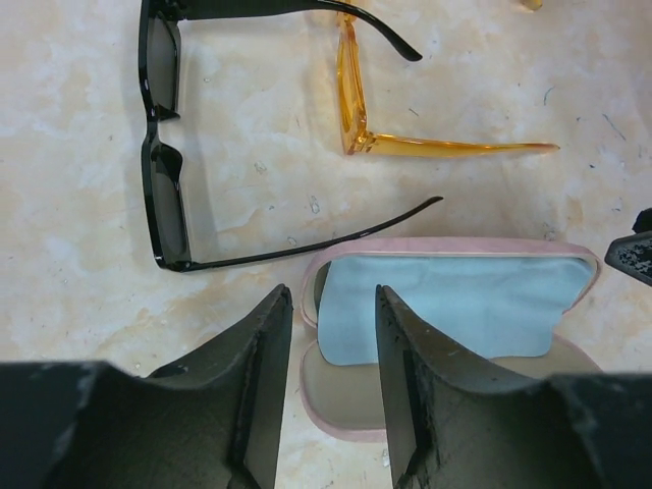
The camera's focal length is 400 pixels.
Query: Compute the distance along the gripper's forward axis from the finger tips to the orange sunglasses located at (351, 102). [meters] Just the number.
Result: 0.113
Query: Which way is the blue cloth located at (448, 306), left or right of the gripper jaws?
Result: right
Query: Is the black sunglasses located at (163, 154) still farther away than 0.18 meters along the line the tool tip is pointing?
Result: no
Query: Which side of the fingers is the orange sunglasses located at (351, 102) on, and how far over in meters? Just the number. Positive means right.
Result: 0.009
